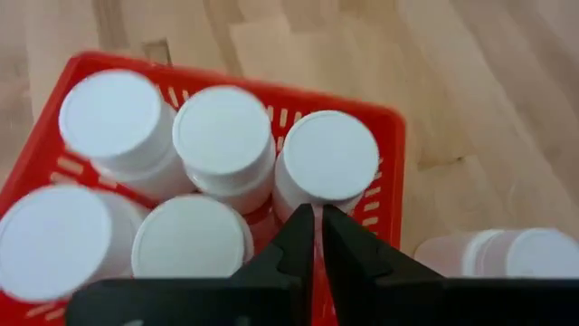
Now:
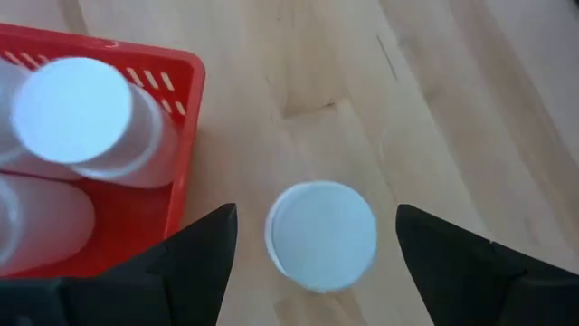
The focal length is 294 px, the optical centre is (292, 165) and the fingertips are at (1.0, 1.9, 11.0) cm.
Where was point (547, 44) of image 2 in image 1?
out of view
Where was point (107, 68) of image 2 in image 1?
[356, 122]
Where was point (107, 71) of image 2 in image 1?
[356, 125]
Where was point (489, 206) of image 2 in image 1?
out of view
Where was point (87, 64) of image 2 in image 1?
[341, 119]
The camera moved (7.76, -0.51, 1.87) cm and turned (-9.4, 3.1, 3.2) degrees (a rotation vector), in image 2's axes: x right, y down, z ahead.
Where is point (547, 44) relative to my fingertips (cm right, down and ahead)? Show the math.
Match in image 1: out of view, so can't triangulate
Depth ≈ 20.1 cm
Right of the camera ≈ 17.7 cm
Down from the camera ≈ -8.4 cm
Offset = (right, down, depth) - fingertips = (17.7, -8.4, 20.1) - (1.0, 1.9, 11.0) = (16.7, -10.3, 9.1) cm
If I closed now, would that point be between the fingertips? no
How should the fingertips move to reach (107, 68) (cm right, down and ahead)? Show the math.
Match in image 1: (356, 122)
Lens distortion: small
Without the rotation = (356, 122) rotated by (9.4, -3.1, -3.2) degrees = (338, 69)
Parallax in x = 338 - 107 = 231 px
Pixels from centre = 338 - 292 = 46 px
Depth = (focal length · move right - pixels from centre · move ahead) / parallax = (294 · 7.76 - 46 · 1.87) / 231 = (2281.44 - 86.02) / 231 = 2195.42 / 231 = 9.5 cm
Right of the camera = (x - centre x) · depth / focal length = (107 - 292) · 9.5 / 294 = -6.0 cm
Down from the camera = (y - centre y) · depth / focal length = (68 - 165) · 9.5 / 294 = -3.1 cm
Offset = (right, down, depth) - fingertips = (-6.0, -3.1, 9.5) - (1.0, 1.9, 11.0) = (-7.0, -5.0, -1.5) cm
If I closed now, would that point be between the fingertips? no
